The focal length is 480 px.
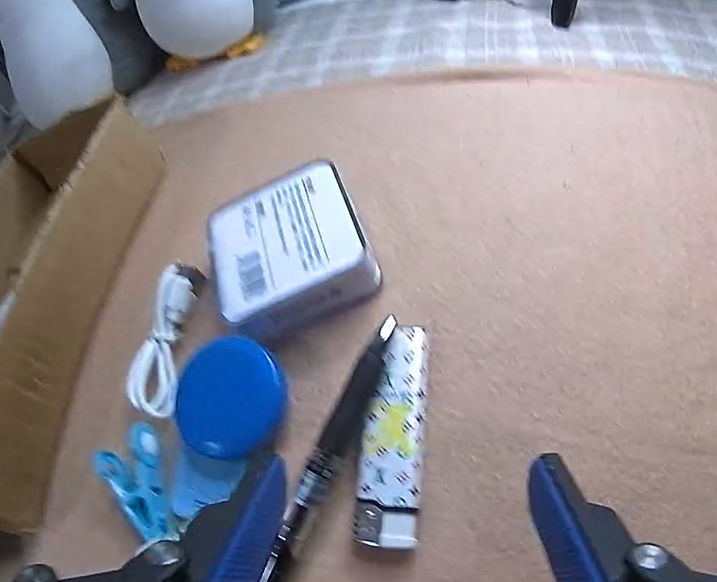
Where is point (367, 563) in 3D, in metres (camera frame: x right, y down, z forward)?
(0.002, 0.097, 0.152)

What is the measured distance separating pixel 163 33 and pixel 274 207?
0.271 m

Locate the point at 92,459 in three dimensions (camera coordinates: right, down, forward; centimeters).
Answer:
(-14.2, 8.4, 21.2)

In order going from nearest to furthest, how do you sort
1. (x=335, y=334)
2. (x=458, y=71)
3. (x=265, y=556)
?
(x=265, y=556) → (x=335, y=334) → (x=458, y=71)

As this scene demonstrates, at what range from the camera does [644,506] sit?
0.431 ft

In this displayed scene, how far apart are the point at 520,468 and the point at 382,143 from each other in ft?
0.597

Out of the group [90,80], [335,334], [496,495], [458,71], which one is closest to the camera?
[496,495]

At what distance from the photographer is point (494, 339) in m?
0.180

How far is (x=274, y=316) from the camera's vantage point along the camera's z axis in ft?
0.641

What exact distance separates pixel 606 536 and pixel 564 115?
0.729ft

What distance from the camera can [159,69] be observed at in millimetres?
423

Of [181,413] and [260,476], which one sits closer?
[260,476]

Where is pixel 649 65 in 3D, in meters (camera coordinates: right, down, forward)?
(0.180, -0.151, 0.239)

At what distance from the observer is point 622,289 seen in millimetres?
173

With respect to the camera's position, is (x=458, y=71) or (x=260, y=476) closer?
(x=260, y=476)

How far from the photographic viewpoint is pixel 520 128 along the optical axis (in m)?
0.232

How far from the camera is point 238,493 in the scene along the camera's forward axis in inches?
3.66

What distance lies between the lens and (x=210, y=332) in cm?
22.6

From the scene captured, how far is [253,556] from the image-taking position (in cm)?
8.5

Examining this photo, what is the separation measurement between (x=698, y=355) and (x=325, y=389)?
15.2 centimetres

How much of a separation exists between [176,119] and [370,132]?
0.597ft

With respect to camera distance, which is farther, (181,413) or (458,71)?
(458,71)

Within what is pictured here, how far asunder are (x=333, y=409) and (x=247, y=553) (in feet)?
0.294
